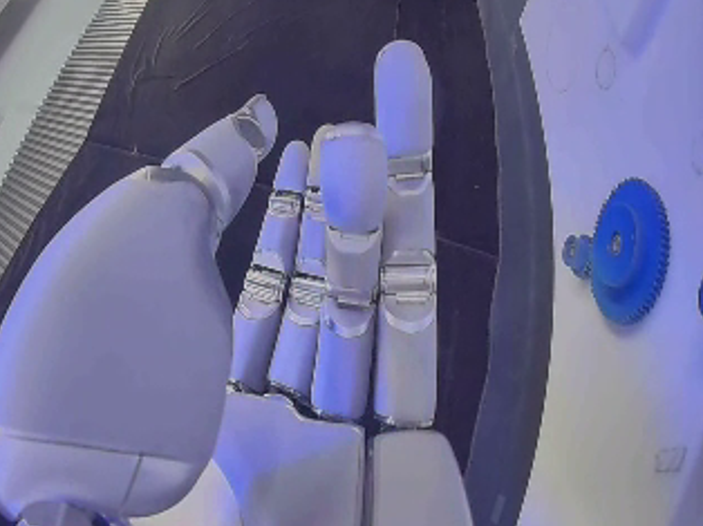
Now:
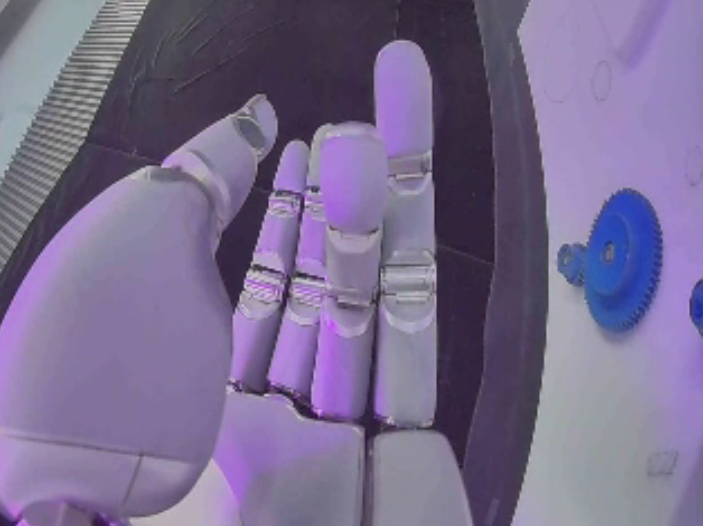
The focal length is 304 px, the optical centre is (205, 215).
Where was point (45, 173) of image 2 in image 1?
[47, 173]
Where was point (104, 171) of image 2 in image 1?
[104, 170]
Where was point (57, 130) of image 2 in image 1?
[58, 130]
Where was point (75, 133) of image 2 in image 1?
[76, 132]
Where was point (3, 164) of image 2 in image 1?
[4, 165]
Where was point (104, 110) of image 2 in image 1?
[104, 109]
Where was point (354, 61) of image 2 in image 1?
[355, 56]
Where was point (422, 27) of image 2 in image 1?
[422, 20]
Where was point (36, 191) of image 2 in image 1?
[38, 191]
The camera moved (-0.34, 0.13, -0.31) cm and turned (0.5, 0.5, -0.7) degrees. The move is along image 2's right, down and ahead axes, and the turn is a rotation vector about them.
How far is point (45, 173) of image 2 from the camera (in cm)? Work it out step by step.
Match in image 1: (47, 173)
Lens distortion: too large to triangulate
Depth ≈ 112.0 cm
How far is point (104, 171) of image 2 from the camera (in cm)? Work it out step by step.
Match in image 1: (104, 170)
Lens distortion: too large to triangulate
Depth ≈ 90.4 cm
